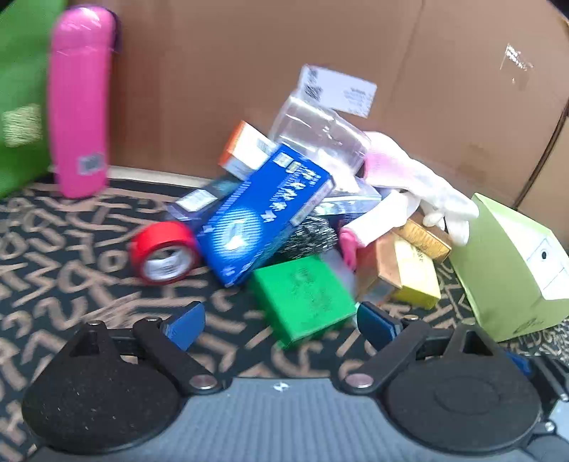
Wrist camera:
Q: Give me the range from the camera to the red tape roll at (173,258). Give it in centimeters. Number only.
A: 18
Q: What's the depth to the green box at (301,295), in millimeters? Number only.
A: 180
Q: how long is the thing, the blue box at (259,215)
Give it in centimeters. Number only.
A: 11
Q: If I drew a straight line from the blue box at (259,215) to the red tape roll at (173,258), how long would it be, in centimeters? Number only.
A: 7
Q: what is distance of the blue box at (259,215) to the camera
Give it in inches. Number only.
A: 7
